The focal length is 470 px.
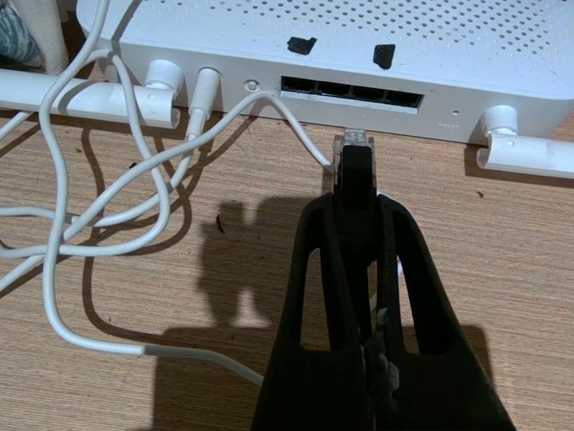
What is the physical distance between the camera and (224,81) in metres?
0.181

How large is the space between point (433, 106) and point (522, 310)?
0.086 metres

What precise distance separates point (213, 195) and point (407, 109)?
0.085m

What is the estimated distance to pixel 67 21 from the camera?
206 mm

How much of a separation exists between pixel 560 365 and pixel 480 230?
5.9cm

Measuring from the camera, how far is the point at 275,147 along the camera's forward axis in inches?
7.78

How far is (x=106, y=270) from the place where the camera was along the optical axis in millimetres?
176

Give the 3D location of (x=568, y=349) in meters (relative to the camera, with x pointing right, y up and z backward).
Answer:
(0.105, -0.050, -0.163)

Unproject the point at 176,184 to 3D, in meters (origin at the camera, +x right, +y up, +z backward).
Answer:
(-0.041, 0.012, -0.177)

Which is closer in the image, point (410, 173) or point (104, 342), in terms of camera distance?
point (104, 342)

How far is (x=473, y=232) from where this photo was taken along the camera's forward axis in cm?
18.7

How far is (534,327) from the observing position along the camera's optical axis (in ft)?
0.551

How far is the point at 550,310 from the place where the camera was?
17.0cm

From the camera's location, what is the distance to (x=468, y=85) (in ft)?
0.537

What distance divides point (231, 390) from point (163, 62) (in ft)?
0.396
